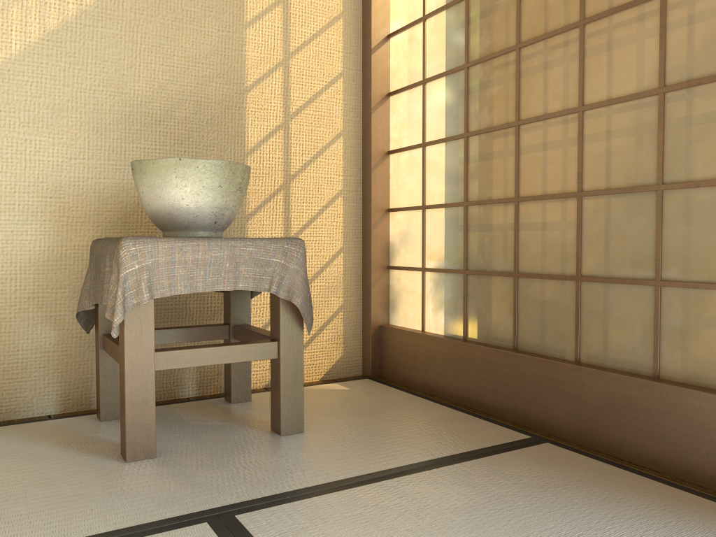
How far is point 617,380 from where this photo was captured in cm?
169

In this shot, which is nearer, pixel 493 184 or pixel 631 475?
pixel 631 475

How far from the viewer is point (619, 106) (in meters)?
1.72

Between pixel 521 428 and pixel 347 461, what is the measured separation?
0.64m

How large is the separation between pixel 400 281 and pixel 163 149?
1.08 m

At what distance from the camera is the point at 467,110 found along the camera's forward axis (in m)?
2.25

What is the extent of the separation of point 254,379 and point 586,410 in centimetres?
129

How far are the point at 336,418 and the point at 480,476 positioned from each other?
0.63 metres

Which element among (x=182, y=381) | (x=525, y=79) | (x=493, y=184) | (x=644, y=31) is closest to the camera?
(x=644, y=31)

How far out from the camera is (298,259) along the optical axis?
1841 mm

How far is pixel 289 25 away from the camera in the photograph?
2.52 metres

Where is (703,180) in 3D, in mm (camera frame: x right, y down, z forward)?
(847, -217, 1518)

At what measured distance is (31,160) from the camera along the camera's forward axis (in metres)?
2.06

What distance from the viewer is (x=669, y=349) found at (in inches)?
63.2

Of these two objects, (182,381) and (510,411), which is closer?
(510,411)

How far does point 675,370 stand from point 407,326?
3.89ft

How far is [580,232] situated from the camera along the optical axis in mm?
1831

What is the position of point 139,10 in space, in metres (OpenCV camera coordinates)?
(-0.78, -0.93, 2.22)

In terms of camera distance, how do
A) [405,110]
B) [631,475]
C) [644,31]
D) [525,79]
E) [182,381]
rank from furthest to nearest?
[405,110], [182,381], [525,79], [644,31], [631,475]

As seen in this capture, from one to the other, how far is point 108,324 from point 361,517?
3.70ft

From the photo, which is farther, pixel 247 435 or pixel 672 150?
pixel 247 435

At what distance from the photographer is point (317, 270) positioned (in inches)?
103

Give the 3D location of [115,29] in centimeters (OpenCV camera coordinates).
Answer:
(-85, -84, 218)
